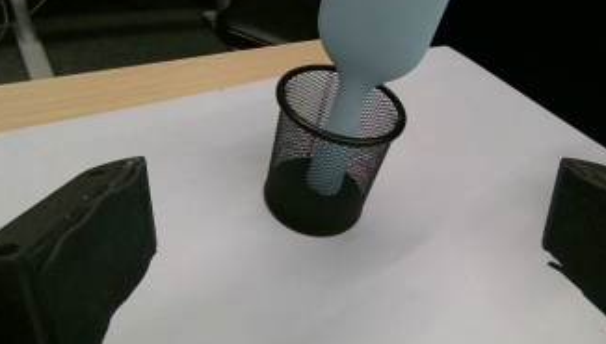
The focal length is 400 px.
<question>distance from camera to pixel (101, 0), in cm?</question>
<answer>Somewhere near 181.4 centimeters.</answer>
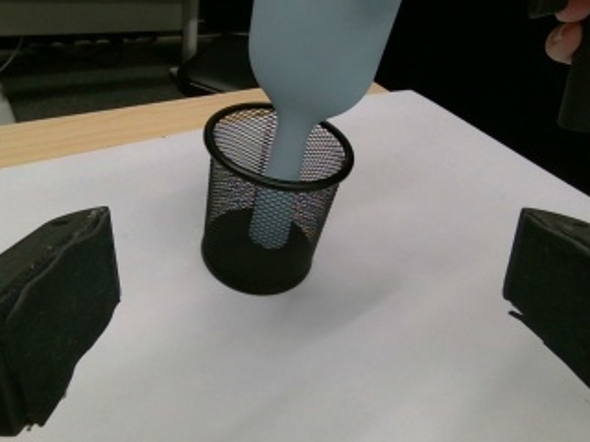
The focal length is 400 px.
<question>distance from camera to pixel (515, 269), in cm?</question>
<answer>Somewhere near 9.1 centimeters.</answer>
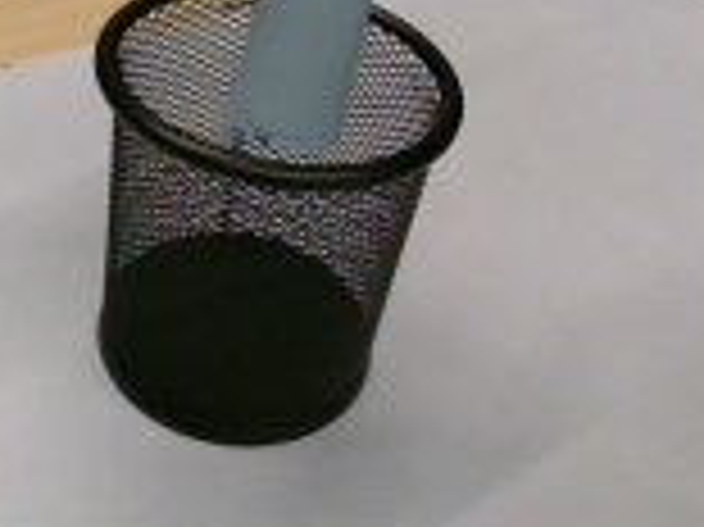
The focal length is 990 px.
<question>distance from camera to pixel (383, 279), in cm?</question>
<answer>Somewhere near 26.2 centimeters.</answer>
